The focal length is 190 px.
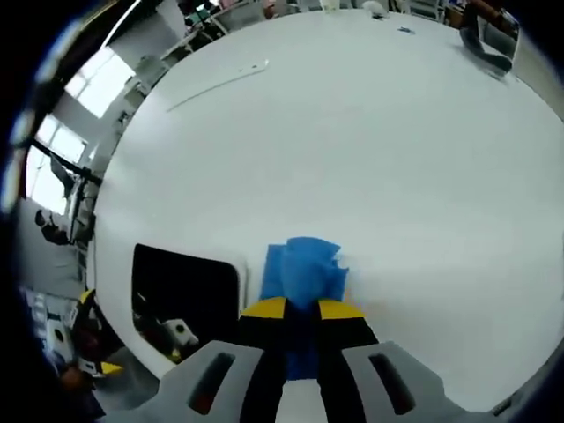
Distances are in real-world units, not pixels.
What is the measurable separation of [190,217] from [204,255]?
0.184 feet

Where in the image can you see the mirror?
(185, 286)

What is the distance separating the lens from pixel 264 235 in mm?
173

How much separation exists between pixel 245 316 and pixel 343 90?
10.61 inches

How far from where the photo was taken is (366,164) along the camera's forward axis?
0.167 metres

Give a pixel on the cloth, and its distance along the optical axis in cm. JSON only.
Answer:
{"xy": [305, 265], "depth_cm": 10.6}

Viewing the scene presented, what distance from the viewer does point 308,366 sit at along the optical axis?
8.9 cm

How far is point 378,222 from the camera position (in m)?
0.149

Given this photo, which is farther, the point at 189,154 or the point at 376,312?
the point at 189,154

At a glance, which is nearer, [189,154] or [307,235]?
[307,235]

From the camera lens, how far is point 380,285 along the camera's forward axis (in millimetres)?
134

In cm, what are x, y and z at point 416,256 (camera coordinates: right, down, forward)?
(10.6, 3.5, 13.1)

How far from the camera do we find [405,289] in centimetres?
12.6

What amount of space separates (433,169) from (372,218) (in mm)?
89

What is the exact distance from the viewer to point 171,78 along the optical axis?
0.499 meters

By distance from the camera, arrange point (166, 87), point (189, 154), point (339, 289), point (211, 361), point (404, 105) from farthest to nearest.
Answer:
point (166, 87), point (189, 154), point (404, 105), point (339, 289), point (211, 361)

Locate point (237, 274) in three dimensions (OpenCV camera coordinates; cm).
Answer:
(-5.2, 5.6, 16.3)

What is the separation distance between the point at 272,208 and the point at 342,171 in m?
0.076

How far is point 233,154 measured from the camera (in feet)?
0.713
